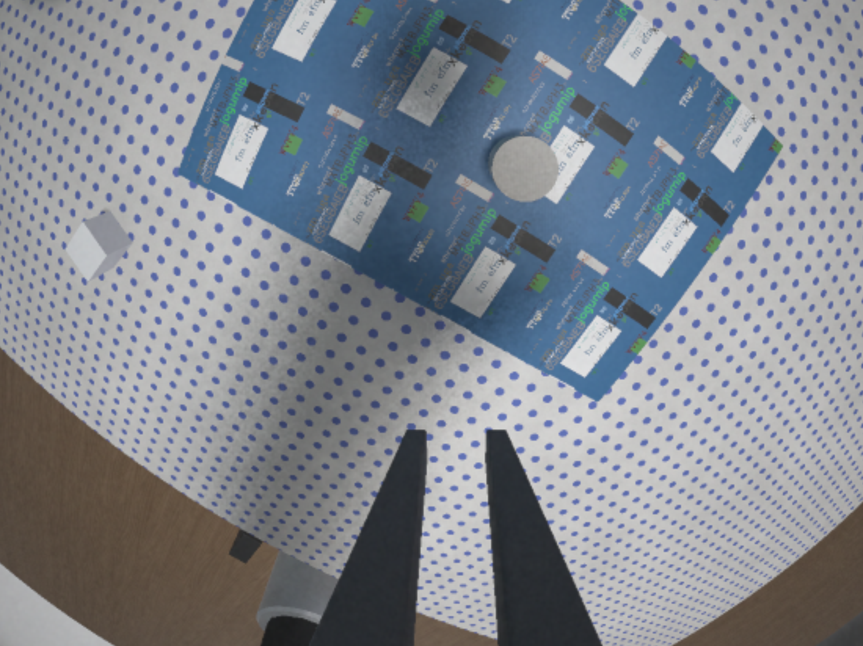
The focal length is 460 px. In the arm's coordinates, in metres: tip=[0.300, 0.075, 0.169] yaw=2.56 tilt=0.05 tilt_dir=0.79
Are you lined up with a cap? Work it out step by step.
Cap: pixel (523, 168)
Where the gripper would land: (458, 313)
Gap right in the picture ≈ 0.024 m
Gap up in the picture ≈ 0.069 m
Picture right, in the arm's axes = (cos(yaw), sin(yaw)) = (cos(2.56), sin(2.56)) = (-0.836, 0.549)
Picture up, in the arm's axes = (-sin(yaw), cos(yaw)) = (-0.549, -0.836)
Move = gap right × picture right + gap up × picture up = 0.024 × (-0.836, 0.549) + 0.069 × (-0.549, -0.836) = (-0.058, -0.045) m
Target = tip + move = (0.300, 0.075) + (-0.058, -0.045) = (0.242, 0.030) m
Length of the move = √((-0.058)² + (-0.045)²) = 0.073 m
Lined up (within 0.02 m)? 0.073 ≥ 0.02, so no
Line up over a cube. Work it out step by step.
Cube: pixel (98, 245)
Where the gripper would land: (458, 313)
Gap right in the picture ≈ -0.186 m
Gap up in the picture ≈ 0.045 m
Picture right, in the arm's axes = (cos(yaw), sin(yaw)) = (cos(2.56), sin(2.56)) = (-0.836, 0.549)
Picture up, in the arm's axes = (-sin(yaw), cos(yaw)) = (-0.549, -0.836)
Move = gap right × picture right + gap up × picture up = -0.186 × (-0.836, 0.549) + 0.045 × (-0.549, -0.836) = (0.131, -0.140) m
Target = tip + move = (0.300, 0.075) + (0.131, -0.140) = (0.431, -0.065) m
Length of the move = √(0.131² + (-0.140)²) = 0.192 m
Lined up before the move (within 0.02 m)? 0.192 ≥ 0.02, so no
